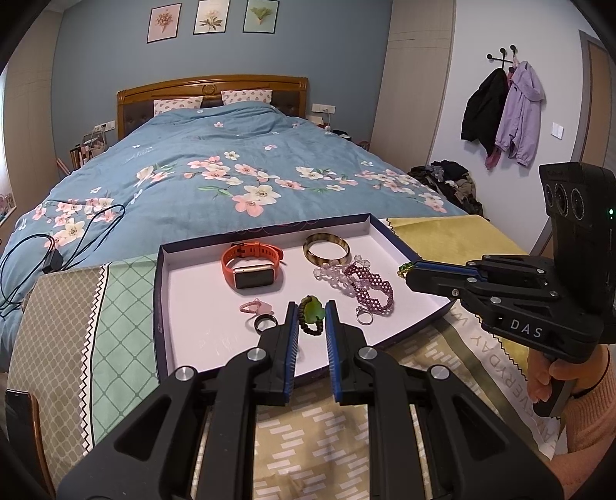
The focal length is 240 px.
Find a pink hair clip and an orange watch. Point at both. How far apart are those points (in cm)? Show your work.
Pink hair clip: pixel (255, 306), depth ≈ 21.8 cm
Orange watch: pixel (249, 276), depth ≈ 23.2 cm
Difference across the image ≈ 2.8 cm
Depth difference = 23.2 − 21.8 = 1.4 cm
Straight-line distance = √(difference across the image² + depth difference²) = √(2.8² + 1.4²) = 3.1 cm
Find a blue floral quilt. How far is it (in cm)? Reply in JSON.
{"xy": [242, 165], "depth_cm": 73.1}
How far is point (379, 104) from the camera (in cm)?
221.3
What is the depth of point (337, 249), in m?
0.315
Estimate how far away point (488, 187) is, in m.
1.298
